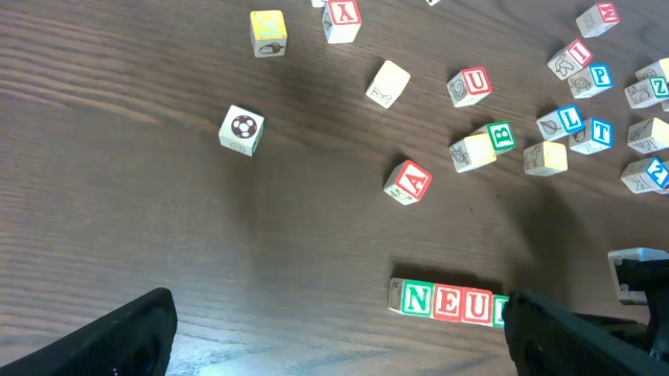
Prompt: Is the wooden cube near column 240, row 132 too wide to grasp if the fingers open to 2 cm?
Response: Yes.

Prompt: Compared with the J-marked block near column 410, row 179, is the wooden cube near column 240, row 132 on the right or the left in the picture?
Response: Left.

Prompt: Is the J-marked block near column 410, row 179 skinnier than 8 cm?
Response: Yes.

